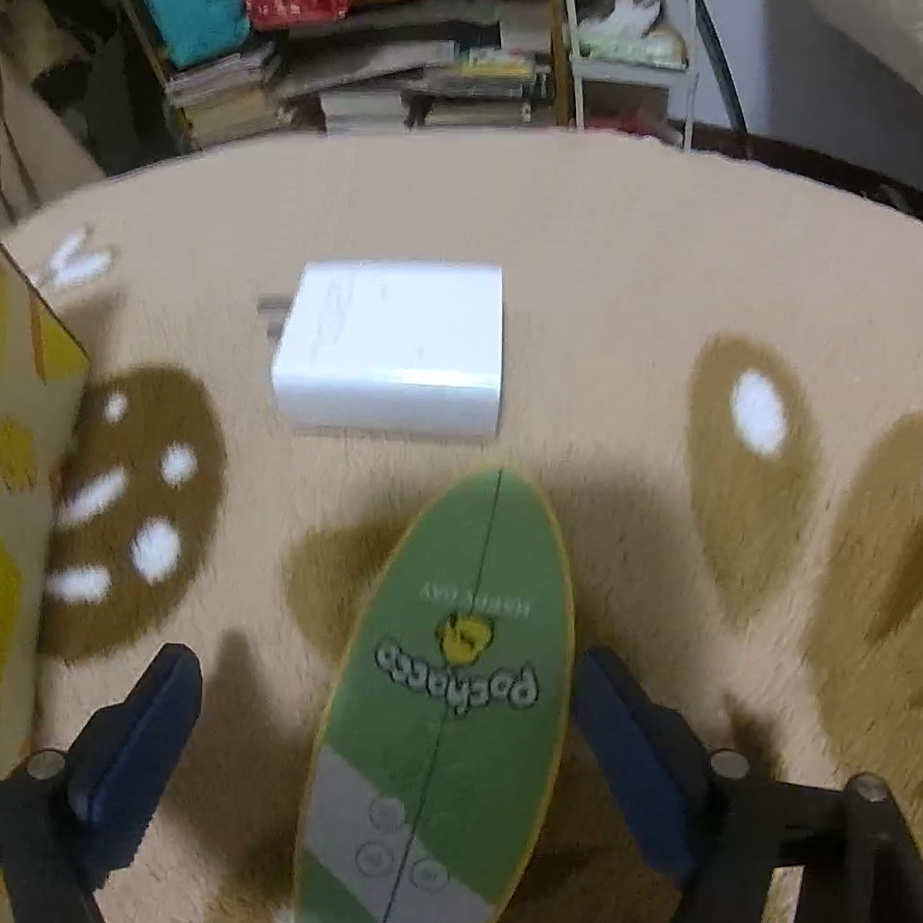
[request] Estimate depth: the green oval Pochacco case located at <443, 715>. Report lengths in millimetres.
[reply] That's 117 millimetres.
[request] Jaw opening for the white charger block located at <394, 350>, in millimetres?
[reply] Approximately 62 millimetres.
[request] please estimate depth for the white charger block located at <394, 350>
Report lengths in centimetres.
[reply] 14.0 centimetres from the camera.
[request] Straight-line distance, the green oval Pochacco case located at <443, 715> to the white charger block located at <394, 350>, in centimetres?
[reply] Somewhere around 9.1 centimetres.
